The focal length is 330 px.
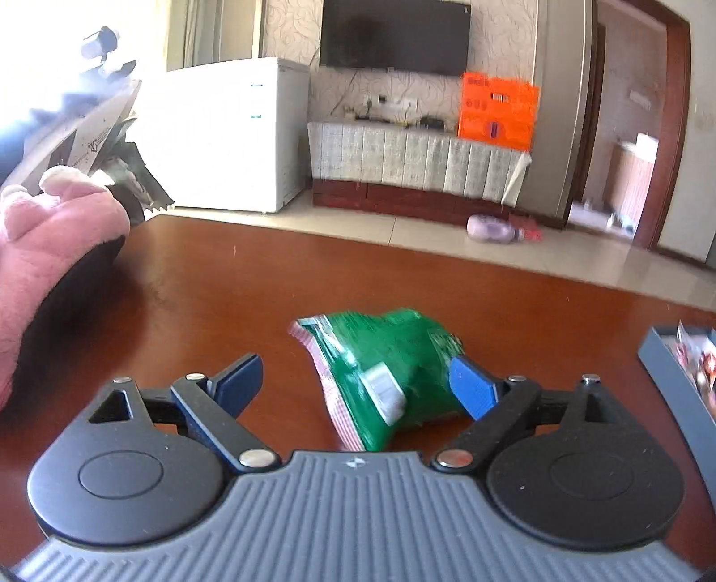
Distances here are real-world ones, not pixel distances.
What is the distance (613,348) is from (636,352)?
4.1 cm

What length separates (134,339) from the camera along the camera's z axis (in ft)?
0.924

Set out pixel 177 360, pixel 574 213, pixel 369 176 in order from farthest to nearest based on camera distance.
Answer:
pixel 574 213, pixel 369 176, pixel 177 360

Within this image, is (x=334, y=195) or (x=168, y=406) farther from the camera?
(x=334, y=195)

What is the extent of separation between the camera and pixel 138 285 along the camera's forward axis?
36.1 centimetres

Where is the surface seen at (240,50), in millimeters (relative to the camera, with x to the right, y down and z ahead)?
(-884, -1708, 1973)

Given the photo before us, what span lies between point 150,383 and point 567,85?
2.517 m

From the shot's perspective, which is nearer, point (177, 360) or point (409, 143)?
point (177, 360)

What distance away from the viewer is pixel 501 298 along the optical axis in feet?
1.297

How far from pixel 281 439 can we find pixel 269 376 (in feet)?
0.211

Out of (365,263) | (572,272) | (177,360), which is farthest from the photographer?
(572,272)

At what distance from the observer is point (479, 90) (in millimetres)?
1484

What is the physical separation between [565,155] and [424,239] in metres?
1.272

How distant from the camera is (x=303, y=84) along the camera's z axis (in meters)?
1.828

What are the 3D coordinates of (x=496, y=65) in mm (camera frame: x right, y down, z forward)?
(913, -1403, 1737)

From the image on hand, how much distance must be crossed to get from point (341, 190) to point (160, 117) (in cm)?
125.8

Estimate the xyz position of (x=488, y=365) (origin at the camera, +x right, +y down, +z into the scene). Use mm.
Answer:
(125, 83, 294)

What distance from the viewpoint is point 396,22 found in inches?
65.39

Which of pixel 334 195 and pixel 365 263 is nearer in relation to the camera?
pixel 365 263

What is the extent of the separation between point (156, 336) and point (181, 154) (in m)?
1.891

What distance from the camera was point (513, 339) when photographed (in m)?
0.328

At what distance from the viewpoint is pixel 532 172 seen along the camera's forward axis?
198.4 centimetres

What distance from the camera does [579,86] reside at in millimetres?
1602
